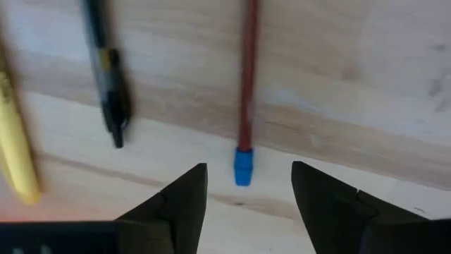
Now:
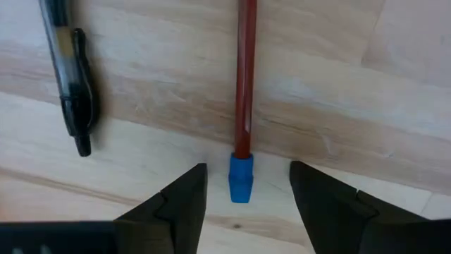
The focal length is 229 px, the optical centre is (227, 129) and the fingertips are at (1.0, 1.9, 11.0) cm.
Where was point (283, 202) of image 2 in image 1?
[279, 185]
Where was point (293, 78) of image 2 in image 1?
[285, 88]
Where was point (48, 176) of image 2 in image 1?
[89, 162]
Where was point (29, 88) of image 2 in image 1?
[75, 94]
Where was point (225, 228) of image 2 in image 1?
[229, 205]
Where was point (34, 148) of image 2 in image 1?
[78, 140]
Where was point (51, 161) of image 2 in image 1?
[92, 150]
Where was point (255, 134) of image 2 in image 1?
[254, 131]
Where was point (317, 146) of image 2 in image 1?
[305, 142]
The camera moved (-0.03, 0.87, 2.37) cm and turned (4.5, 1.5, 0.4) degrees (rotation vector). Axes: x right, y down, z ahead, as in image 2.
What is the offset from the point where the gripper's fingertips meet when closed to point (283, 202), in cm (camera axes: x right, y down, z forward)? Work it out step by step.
Same point in image 1: (279, 185)
Lens distortion: small
Corrected for the turn = (279, 185) rotated by (-4.5, -1.5, -0.4) degrees = (274, 204)
Disparity in x = 274 - 283 = -9 px, too small to triangulate
Depth ≈ 10.9 cm
Right of the camera = (x - centre x) · depth / focal length = (283 - 227) · 10.9 / 229 = 2.7 cm
Down from the camera = (y - centre y) · depth / focal length = (202 - 129) · 10.9 / 229 = 3.5 cm
From the fingertips = (right, down, depth) - fingertips = (2.7, 3.5, 10.9) - (1.0, 1.9, 11.0) = (1.7, 1.6, -0.1) cm
Is that point where the fingertips would close? maybe
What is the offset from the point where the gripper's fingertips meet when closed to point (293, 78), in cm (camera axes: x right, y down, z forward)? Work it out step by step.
Same point in image 1: (285, 88)
Lens distortion: small
Corrected for the turn = (285, 88) rotated by (-4.5, -1.5, -0.4) degrees = (278, 106)
Disparity in y = 106 - 78 = 28 px
Pixels from centre = 106 - 129 = -23 px
Depth = (focal length · move down - pixels from centre · move ahead) / disparity = (229 · 0.87 - (-23) · 2.37) / 28 = (199.23 - (-54.51)) / 28 = 253.74 / 28 = 9.1 cm
Right of the camera = (x - centre x) · depth / focal length = (293 - 227) · 9.1 / 229 = 2.6 cm
Down from the camera = (y - centre y) · depth / focal length = (78 - 129) · 9.1 / 229 = -2.0 cm
From the fingertips = (right, down, depth) - fingertips = (2.6, -2.0, 9.1) - (1.0, 1.9, 11.0) = (1.6, -3.9, -1.9) cm
Is that point where the fingertips would close? no
